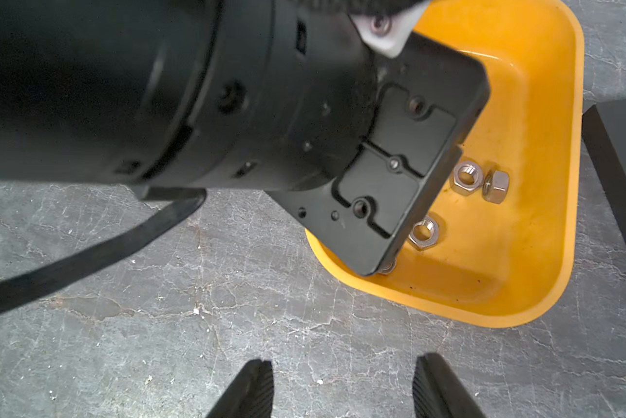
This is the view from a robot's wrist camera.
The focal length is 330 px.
Input: From this vantage point, how far off is the shiny silver hex nut at (498, 178)? Roughly is fine.
Output: 25 centimetres
Input: How deep is the small silver hexagonal metal nut at (436, 227) relative to the fingertips, in the gripper's pointing direction? Roughly is fine.
Output: 16 centimetres
Input: In this wrist-cam shot, is the small silver hexagonal metal nut at (436, 227) on the left or the right side of the fingers?
Output: right
Input: gripper has to go right for the shiny silver hex nut at (498, 178)? Reply YES or NO.
Output: YES
